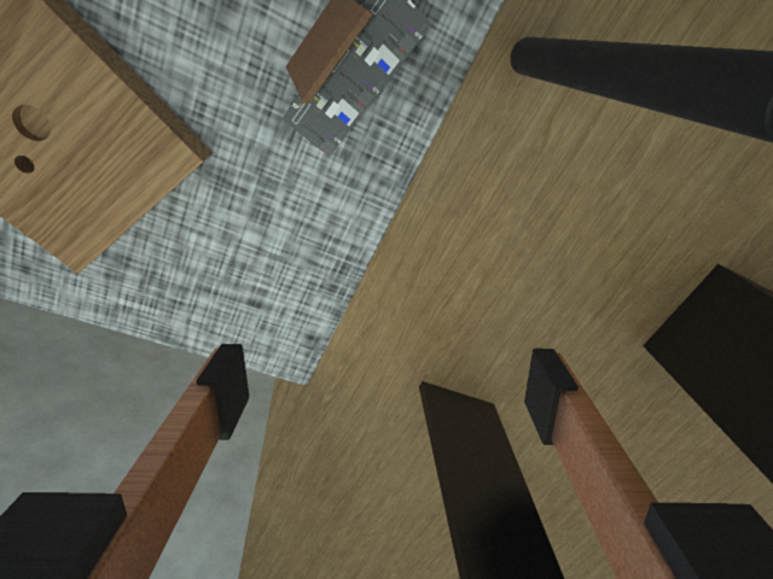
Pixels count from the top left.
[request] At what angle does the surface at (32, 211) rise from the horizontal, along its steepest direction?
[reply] 0°
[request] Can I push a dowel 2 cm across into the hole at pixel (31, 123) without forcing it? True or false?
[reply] true
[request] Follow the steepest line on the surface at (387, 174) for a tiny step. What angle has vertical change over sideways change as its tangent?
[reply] 0°
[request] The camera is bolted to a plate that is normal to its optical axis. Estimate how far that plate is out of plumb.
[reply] 59°
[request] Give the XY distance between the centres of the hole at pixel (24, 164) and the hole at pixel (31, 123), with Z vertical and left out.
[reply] 4 cm
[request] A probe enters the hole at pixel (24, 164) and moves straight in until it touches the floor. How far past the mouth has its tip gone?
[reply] 2 cm
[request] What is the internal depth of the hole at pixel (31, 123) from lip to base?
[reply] 1 cm
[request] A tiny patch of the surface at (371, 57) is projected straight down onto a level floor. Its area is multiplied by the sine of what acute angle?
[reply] 90°
